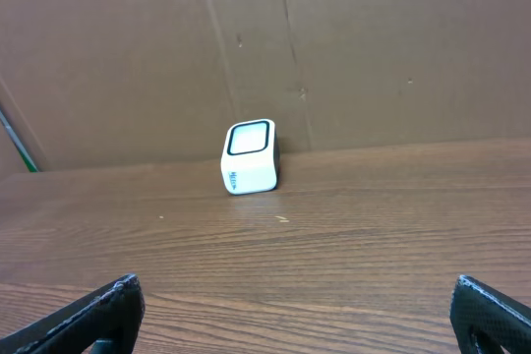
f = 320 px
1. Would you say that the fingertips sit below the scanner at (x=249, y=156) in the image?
Yes.
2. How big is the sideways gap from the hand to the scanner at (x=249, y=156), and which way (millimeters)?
Left: 78 millimeters.
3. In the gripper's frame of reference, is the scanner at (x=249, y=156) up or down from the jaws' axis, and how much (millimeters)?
Down: 119 millimeters.
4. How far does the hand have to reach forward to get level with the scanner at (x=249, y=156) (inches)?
16.5 inches.
